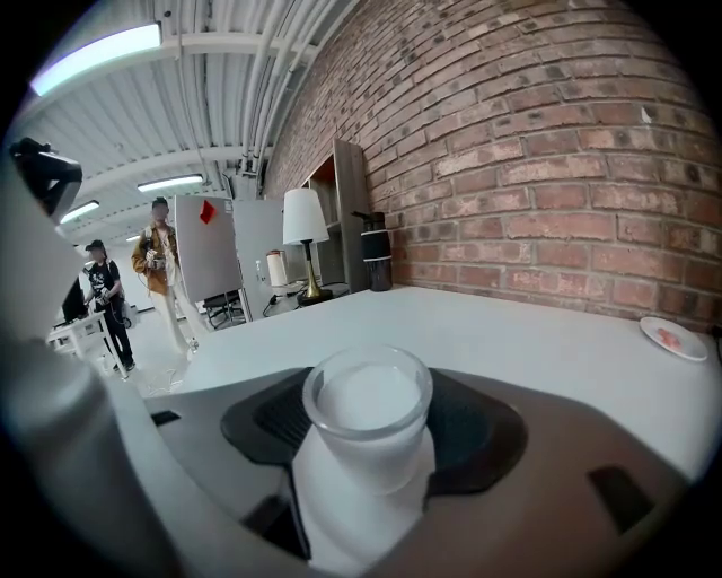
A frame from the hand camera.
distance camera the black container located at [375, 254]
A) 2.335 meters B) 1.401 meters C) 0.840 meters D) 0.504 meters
D) 0.504 meters
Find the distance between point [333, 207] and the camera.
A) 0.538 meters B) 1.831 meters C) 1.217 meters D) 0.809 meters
D) 0.809 meters
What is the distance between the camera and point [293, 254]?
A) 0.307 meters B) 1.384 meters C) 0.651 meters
B) 1.384 meters
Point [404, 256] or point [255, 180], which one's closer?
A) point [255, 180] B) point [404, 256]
B) point [404, 256]
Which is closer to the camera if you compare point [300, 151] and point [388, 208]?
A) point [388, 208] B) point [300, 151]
A) point [388, 208]
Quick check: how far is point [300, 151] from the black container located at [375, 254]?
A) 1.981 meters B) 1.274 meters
B) 1.274 meters
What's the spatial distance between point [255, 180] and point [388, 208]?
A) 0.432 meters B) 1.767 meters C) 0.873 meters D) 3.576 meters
D) 3.576 meters
